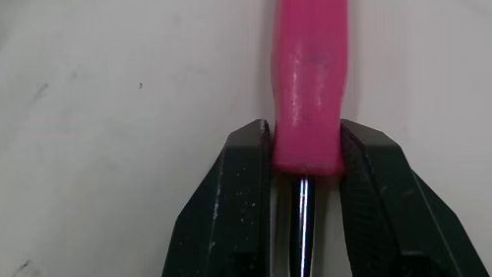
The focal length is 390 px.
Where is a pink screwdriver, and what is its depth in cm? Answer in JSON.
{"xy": [310, 40], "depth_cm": 9.6}
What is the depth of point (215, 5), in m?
0.12
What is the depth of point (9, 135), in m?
0.10
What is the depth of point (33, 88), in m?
0.10
